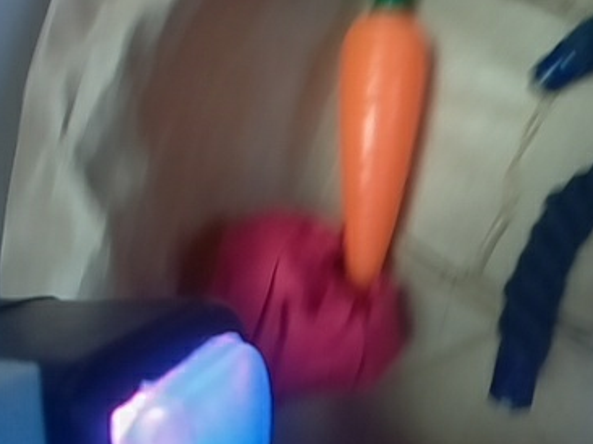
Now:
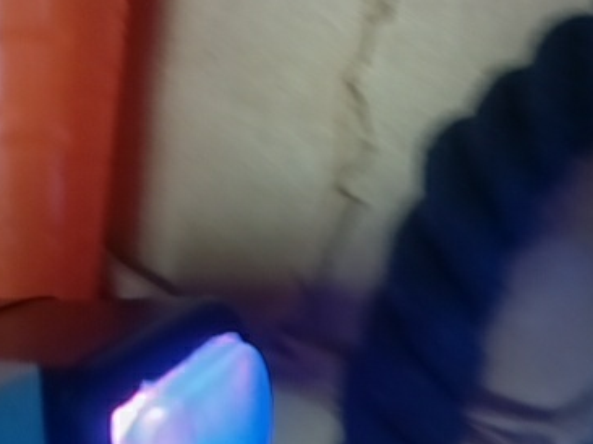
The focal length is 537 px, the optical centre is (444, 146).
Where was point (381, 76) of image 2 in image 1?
[526, 167]
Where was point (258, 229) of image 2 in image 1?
[461, 229]
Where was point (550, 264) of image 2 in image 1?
out of view
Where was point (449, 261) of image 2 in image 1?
[556, 249]
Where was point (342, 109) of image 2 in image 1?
[507, 180]
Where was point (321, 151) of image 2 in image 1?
[495, 197]
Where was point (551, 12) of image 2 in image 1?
out of view
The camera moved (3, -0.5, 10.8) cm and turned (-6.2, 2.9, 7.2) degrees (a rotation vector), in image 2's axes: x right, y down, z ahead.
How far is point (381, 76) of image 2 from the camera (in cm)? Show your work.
Same point in image 1: (526, 167)
Lens distortion: small
Corrected for the turn = (526, 167) rotated by (6.2, -2.9, -7.2) degrees = (497, 100)
Disparity in x = 497 - 381 = 116 px
Pixels from centre = 497 - 444 = 53 px
Depth = (focal length × move right - pixels from centre × move ahead) / disparity = (537 × 3 - 53 × 10.8) / 116 = (1611 - 572.4) / 116 = 1038.6 / 116 = 9.0 cm
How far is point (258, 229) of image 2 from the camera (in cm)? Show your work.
Same point in image 1: (461, 229)
Lens distortion: small
Corrected for the turn = (461, 229) rotated by (6.2, -2.9, -7.2) degrees = (440, 169)
Disparity in x = 440 - 258 = 182 px
Pixels from centre = 440 - 444 = -4 px
Depth = (focal length × move right - pixels from centre × move ahead) / disparity = (537 × 3 - (-4) × 10.8) / 182 = (1611 - (-43.2)) / 182 = 1654.2 / 182 = 9.1 cm
